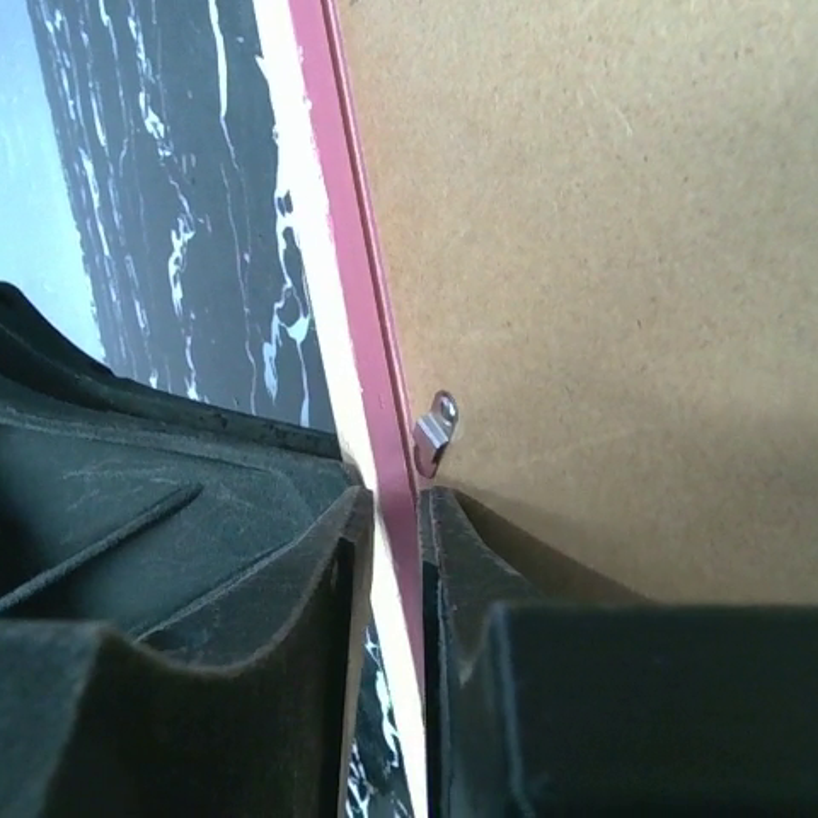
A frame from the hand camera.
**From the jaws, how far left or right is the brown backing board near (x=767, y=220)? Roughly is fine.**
4 centimetres to the right.

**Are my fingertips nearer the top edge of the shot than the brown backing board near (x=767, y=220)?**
No.

